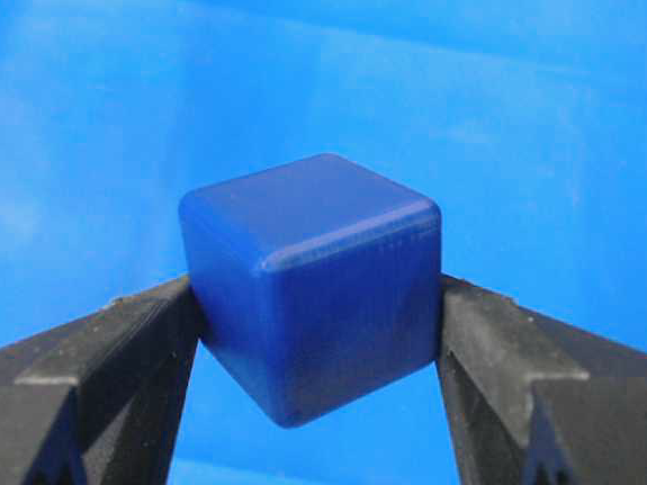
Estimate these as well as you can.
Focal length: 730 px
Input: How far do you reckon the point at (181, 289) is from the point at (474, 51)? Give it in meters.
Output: approx 0.38 m
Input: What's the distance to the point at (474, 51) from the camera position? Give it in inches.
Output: I'd estimate 19 in.
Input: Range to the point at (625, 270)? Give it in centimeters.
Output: Its depth is about 40 cm.
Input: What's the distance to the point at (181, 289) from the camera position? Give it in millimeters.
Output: It's roughly 141 mm from the lens.
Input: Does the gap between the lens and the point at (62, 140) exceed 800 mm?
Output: no
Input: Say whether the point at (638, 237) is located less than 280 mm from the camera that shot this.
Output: no
